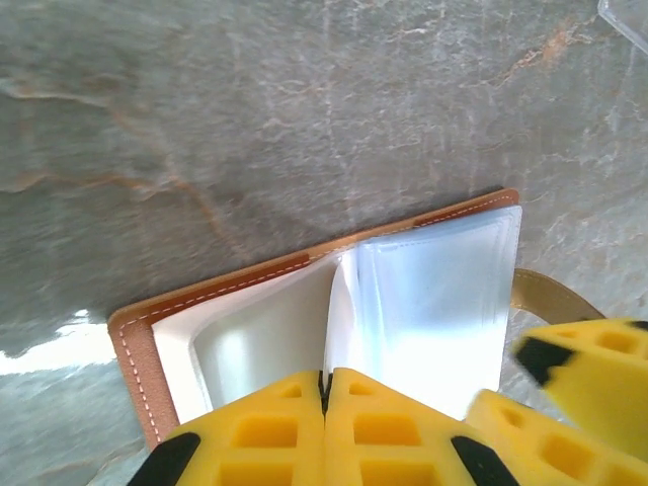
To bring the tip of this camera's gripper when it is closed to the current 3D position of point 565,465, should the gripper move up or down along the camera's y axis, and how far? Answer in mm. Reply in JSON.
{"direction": "down", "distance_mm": 21}

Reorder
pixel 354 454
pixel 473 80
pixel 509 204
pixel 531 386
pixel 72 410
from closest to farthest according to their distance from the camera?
pixel 354 454, pixel 72 410, pixel 473 80, pixel 509 204, pixel 531 386

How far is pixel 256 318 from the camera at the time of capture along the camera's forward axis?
0.392 feet

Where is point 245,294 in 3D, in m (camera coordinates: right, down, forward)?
(-0.022, 0.015, 0.117)

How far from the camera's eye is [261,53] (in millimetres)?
101

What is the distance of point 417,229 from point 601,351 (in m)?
0.07

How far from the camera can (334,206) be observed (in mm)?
127

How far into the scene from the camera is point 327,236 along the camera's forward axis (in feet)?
0.42

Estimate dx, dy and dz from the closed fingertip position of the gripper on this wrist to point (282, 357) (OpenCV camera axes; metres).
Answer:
(-0.013, 0.002, 0.034)

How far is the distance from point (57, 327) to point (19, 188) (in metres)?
0.04

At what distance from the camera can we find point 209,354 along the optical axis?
0.12 metres

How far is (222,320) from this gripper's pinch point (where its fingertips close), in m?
0.04

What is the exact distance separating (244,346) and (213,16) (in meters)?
0.09

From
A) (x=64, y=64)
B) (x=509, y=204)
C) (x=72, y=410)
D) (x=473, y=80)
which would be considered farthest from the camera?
(x=509, y=204)

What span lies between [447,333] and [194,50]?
0.14m

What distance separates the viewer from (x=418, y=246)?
143 mm

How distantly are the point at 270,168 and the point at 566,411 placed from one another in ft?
0.43

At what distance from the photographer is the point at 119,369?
0.355 ft

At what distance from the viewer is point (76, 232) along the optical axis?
0.09 meters

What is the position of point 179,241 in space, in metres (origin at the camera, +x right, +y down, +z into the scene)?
(-0.037, -0.001, 0.105)

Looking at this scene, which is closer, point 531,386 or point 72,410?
point 72,410

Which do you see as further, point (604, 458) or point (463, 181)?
point (463, 181)

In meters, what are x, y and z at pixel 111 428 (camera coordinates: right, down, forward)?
(-0.059, 0.053, 0.113)

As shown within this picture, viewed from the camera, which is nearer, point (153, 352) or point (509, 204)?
point (153, 352)

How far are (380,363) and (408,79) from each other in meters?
0.10

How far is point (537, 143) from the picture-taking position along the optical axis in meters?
0.17

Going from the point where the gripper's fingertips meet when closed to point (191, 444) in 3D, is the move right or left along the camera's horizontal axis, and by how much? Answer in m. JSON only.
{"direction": "left", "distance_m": 0.021}
